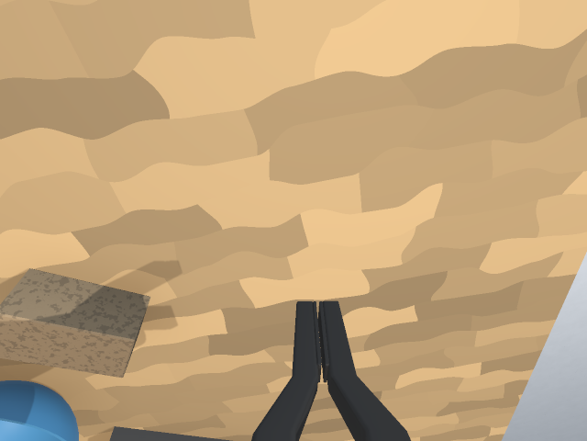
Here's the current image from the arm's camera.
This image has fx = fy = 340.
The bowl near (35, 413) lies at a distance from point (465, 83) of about 12.8 inches.
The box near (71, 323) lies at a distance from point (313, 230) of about 5.5 inches.
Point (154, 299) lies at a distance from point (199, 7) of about 6.6 inches.
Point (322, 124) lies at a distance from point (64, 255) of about 6.3 inches.
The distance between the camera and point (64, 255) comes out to 7.5 inches.
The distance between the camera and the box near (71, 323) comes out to 7.1 inches.
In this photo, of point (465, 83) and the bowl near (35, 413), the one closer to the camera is point (465, 83).
